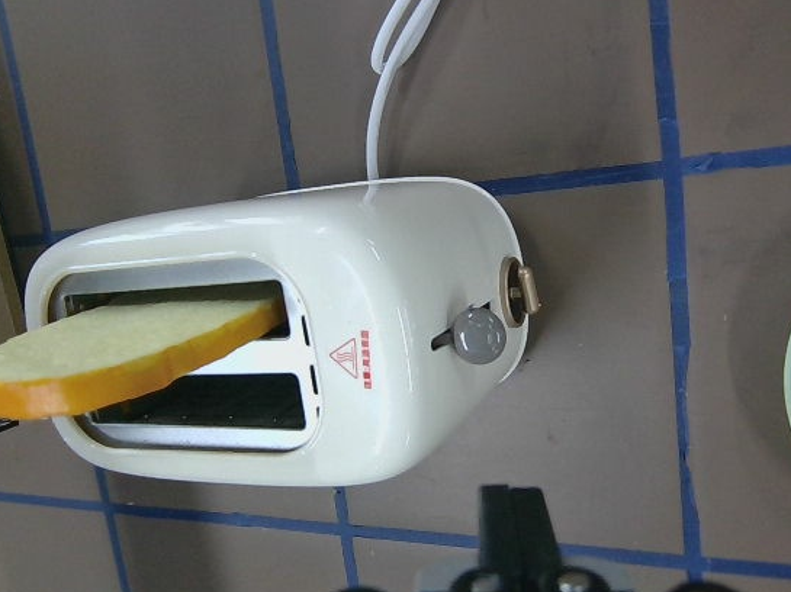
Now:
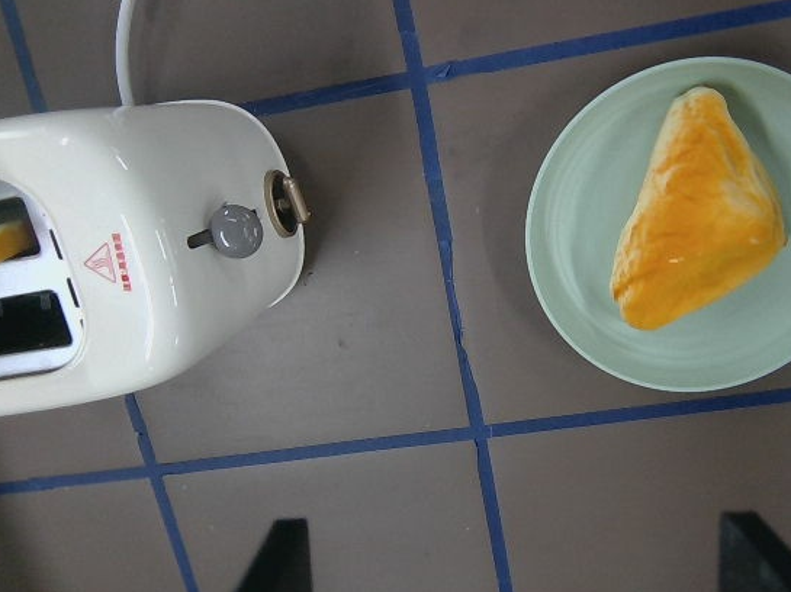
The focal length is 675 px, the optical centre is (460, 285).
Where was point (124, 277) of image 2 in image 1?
[365, 375]
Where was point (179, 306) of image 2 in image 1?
[413, 409]
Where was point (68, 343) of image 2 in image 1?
[302, 427]
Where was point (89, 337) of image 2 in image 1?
[323, 426]
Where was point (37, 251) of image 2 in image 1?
[286, 334]
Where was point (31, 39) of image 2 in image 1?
[292, 108]
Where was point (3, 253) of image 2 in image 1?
[255, 331]
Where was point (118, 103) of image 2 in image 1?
[364, 176]
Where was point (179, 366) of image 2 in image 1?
[404, 465]
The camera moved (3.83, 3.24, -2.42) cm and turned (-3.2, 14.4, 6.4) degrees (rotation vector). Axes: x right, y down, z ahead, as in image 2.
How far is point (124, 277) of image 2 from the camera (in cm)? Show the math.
In image 1: (365, 375)
Lens distortion: small
With the camera's turn undone = (365, 375) rotated by (3.2, -14.4, -6.4) degrees = (193, 362)
Shift in y = 362 - 277 = 85 px
Pixels from centre = 362 - 285 = 77 px
Depth = (focal length * move down - pixels from centre * move ahead) / shift = (675 * 3.24 - 77 * (-2.42)) / 85 = (2187 - (-186.34)) / 85 = 2373.34 / 85 = 27.9 cm
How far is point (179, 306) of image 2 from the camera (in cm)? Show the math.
In image 1: (413, 409)
Lens distortion: small
With the camera's turn undone = (413, 409) rotated by (3.2, -14.4, -6.4) degrees = (250, 390)
Shift in y = 390 - 306 = 84 px
Pixels from centre = 390 - 285 = 105 px
Depth = (focal length * move down - pixels from centre * move ahead) / shift = (675 * 3.24 - 105 * (-2.42)) / 84 = (2187 - (-254.1)) / 84 = 2441.1 / 84 = 29.1 cm
